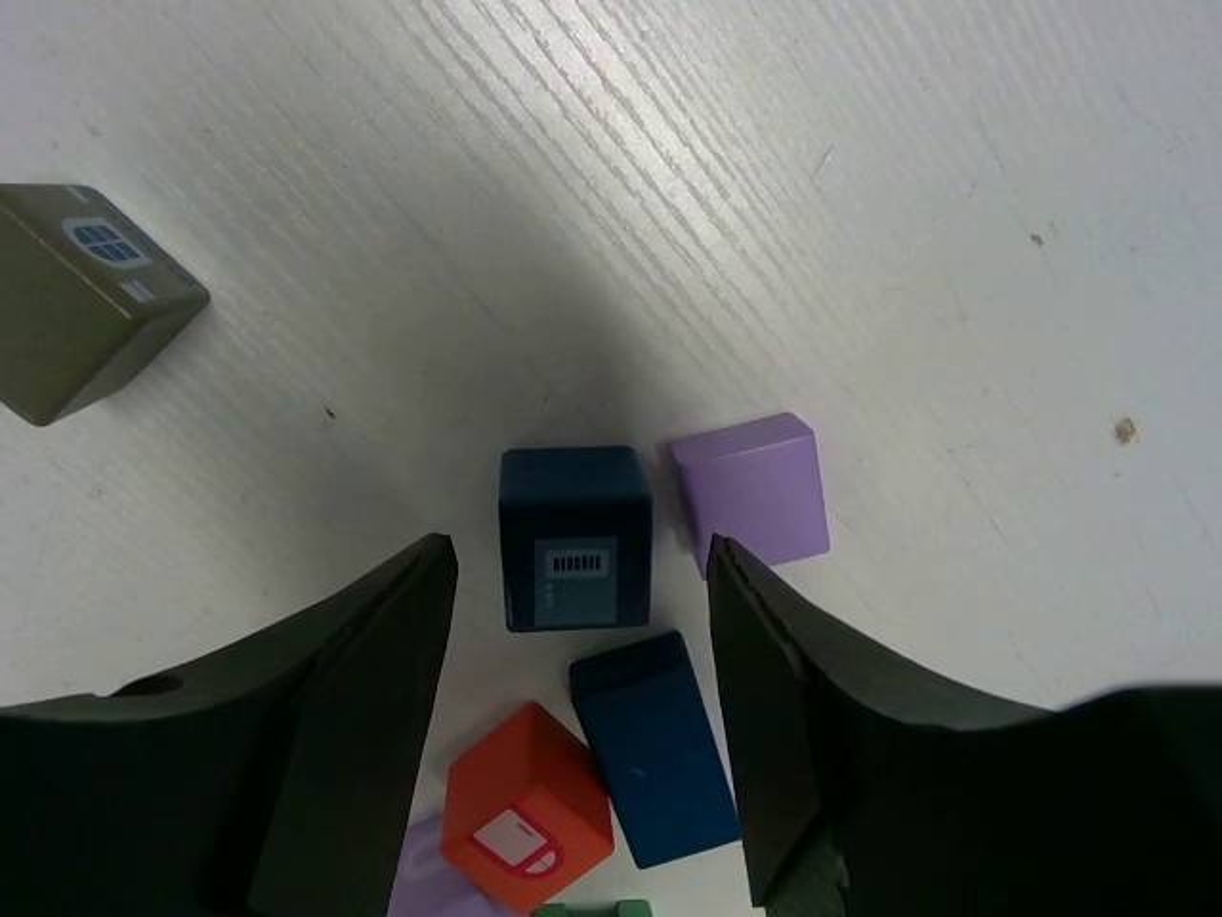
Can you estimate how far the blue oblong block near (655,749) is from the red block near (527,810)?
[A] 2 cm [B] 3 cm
[B]

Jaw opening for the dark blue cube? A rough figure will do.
3 cm.

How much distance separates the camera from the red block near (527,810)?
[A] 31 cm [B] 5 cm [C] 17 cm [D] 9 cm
[C]

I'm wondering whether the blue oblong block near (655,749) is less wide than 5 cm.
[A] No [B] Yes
[B]

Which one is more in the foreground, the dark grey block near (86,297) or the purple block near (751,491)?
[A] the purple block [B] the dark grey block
[B]

